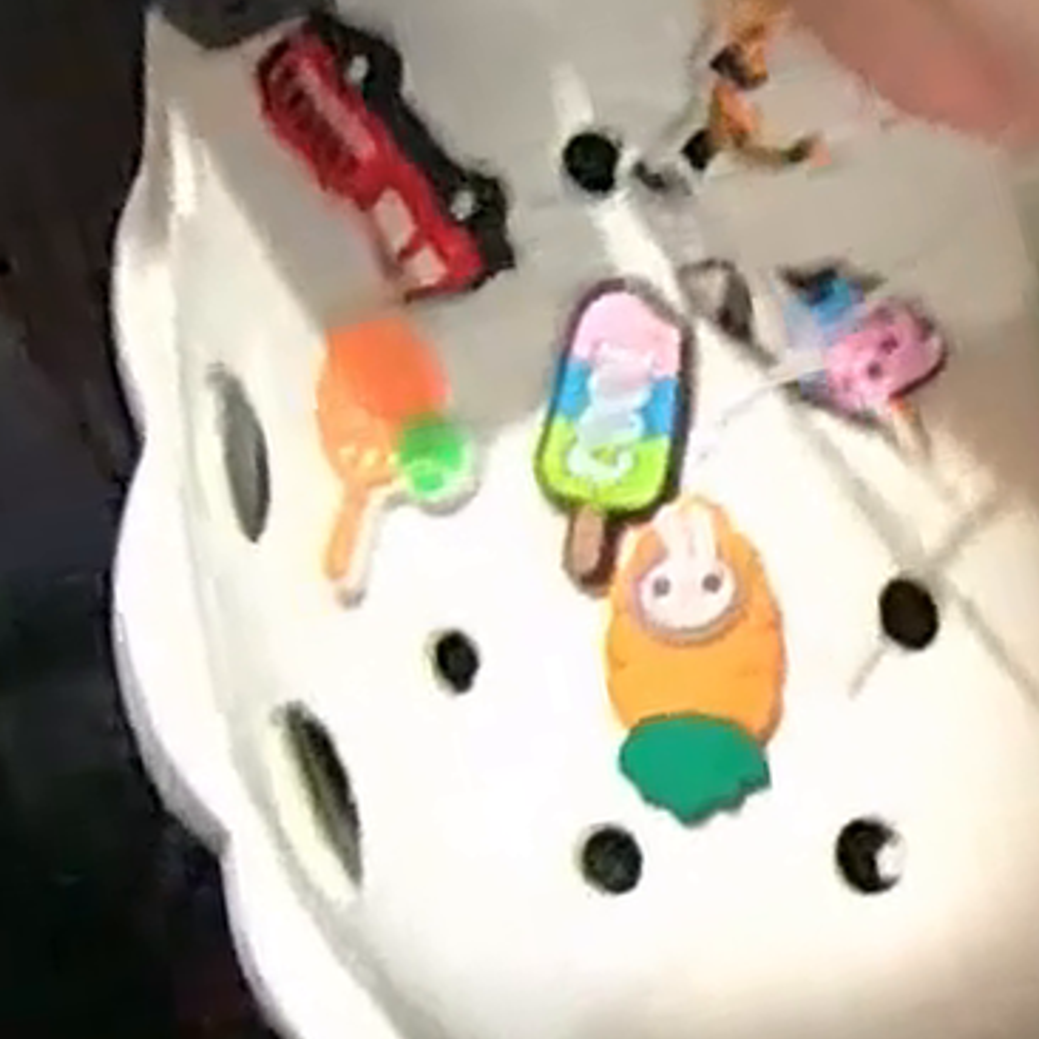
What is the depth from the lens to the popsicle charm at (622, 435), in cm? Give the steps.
Opposite edges: (649, 289), (580, 590)
Physical size across the line of sight ≈ 3.2 cm
Size in pixels = √((649 − 580)² + (590 − 289)²) = 309 px
Focal length ≈ 2170 px
Depth = focal length × physical size / size in pixels = 2170 × 3.2 / 309 = 22.5 cm
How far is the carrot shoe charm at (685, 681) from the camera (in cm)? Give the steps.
Opposite edges: (679, 499), (712, 818)
Physical size across the line of sight ≈ 3.2 cm
Size in pixels = √((712 − 679)² + (818 − 499)²) = 321 px
Depth = focal length × physical size / size in pixels = 2170 × 3.2 / 321 = 21.6 cm
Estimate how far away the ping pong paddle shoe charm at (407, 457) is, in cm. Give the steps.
Opposite edges: (338, 326), (355, 601)
Physical size across the line of sight ≈ 3.0 cm
Size in pixels = √((355 − 338)² + (601 − 326)²) = 276 px
Depth = focal length × physical size / size in pixels = 2170 × 3.0 / 276 = 23.6 cm
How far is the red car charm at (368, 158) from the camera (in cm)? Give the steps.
Opposite edges: (286, 32), (486, 285)
Physical size across the line of sight ≈ 3.4 cm
Size in pixels = √((486 − 286)² + (285 − 32)²) = 323 px
Depth = focal length × physical size / size in pixels = 2170 × 3.4 / 323 = 22.8 cm
